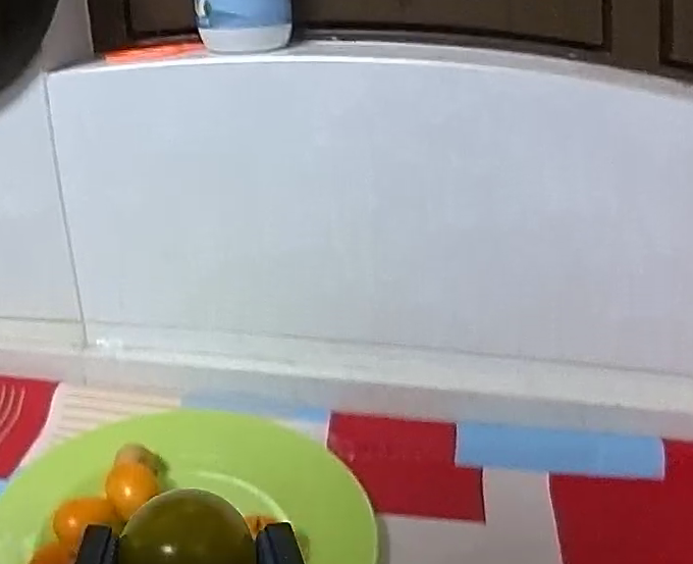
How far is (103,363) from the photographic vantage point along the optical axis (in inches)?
16.71

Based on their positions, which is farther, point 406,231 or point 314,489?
point 406,231

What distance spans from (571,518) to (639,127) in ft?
0.77

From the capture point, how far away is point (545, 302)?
1.289ft

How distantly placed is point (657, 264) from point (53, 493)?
1.323ft

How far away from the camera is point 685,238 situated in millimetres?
364

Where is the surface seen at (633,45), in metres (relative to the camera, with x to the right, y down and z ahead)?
(0.206, -0.165, 0.383)

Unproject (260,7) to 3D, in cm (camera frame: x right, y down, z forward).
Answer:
(-4.2, -16.4, 34.6)

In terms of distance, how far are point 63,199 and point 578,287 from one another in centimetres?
34.3

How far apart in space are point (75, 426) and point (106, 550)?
344 mm

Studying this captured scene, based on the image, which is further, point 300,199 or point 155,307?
point 155,307

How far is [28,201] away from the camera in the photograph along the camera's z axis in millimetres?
393

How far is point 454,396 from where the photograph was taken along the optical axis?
407 mm

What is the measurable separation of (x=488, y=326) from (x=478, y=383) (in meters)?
0.04

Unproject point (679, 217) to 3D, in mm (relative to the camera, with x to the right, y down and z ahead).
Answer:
(215, -47, 360)

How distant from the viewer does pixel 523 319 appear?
0.40 m

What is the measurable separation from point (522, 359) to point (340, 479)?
0.15 meters

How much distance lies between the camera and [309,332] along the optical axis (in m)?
0.42

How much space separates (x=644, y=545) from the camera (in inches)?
13.03

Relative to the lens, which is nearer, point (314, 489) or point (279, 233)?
point (314, 489)

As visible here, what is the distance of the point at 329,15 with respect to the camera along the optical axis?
39.7 centimetres
